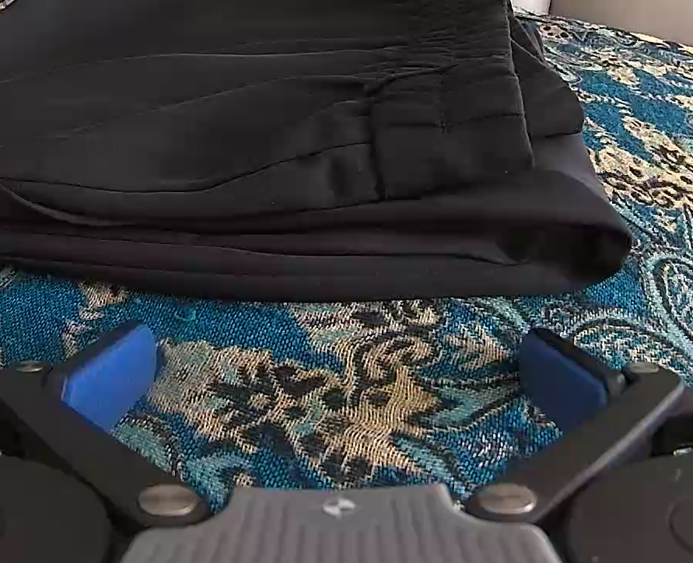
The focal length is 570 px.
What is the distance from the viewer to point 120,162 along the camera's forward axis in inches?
6.66

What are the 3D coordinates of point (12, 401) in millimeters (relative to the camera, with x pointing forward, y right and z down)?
(76, -50, 20)

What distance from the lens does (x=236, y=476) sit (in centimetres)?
13.3

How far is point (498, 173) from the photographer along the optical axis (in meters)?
0.156

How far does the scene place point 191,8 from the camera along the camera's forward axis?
0.964 ft

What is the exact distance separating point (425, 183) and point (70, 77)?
0.493 feet

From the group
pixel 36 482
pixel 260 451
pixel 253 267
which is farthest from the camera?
pixel 253 267

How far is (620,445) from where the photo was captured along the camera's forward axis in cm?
7.0

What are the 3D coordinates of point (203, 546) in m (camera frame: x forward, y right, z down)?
(0.054, -0.014, 0.027)

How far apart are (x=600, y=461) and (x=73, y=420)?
0.071 meters

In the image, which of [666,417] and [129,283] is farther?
[129,283]

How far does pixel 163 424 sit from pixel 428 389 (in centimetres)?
6.9

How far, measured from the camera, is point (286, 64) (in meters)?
0.208

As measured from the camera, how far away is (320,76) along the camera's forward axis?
7.53 inches

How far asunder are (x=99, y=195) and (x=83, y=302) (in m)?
0.033

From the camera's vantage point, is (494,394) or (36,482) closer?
(36,482)

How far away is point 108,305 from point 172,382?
1.40 inches

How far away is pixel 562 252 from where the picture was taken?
0.170 meters

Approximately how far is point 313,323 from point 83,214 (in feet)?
0.251

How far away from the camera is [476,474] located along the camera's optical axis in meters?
0.134

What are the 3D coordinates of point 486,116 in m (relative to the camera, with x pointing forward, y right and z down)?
(0.157, 0.040, -0.046)

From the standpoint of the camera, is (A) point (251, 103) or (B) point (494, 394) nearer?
(B) point (494, 394)

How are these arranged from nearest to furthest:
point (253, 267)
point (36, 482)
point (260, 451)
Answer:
point (36, 482) → point (260, 451) → point (253, 267)
